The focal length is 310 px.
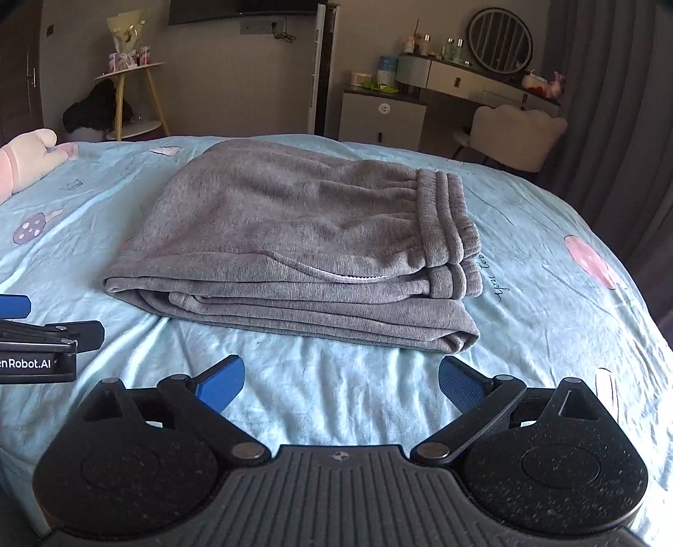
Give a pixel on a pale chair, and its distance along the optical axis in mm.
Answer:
(513, 135), 1088 mm

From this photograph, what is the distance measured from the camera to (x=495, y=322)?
11.34 inches

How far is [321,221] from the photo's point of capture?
26.8 cm

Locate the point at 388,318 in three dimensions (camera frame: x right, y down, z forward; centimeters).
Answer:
(3.6, 2.4, 23.5)

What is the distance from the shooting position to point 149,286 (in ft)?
0.740

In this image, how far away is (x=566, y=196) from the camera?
3.882ft

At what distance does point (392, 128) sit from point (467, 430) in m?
1.502

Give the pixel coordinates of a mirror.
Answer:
(501, 42)

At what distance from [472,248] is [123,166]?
0.610 m

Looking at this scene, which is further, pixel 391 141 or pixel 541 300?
pixel 391 141

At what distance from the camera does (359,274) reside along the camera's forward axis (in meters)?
0.232

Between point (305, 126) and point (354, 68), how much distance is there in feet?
1.498

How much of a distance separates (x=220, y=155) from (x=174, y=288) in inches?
7.59

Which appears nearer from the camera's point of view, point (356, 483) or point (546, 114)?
point (356, 483)

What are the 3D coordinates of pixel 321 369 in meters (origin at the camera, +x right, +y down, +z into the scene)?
(-0.014, 0.061, 0.226)

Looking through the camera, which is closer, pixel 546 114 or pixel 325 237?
pixel 325 237

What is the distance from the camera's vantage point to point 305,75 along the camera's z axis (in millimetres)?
1506

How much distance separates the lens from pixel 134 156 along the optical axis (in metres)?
0.501

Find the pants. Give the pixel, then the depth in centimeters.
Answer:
(303, 248), 24.2 centimeters

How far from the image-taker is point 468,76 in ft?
3.720
